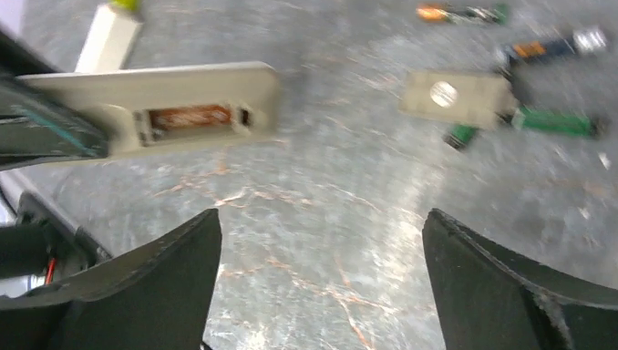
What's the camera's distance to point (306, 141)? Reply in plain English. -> Point (306, 141) appears at a camera distance of 25.8 centimeters.
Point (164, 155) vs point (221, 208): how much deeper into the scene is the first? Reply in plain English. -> The depth gap between point (221, 208) and the farther point (164, 155) is 4.6 centimeters.
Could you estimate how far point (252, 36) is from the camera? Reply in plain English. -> Along the camera's viewing axis, point (252, 36) is 29.0 centimeters out.
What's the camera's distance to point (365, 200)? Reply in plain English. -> In camera coordinates, point (365, 200) has a depth of 23.1 centimeters.
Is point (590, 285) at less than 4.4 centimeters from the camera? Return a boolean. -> false
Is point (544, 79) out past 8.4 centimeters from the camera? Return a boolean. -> true
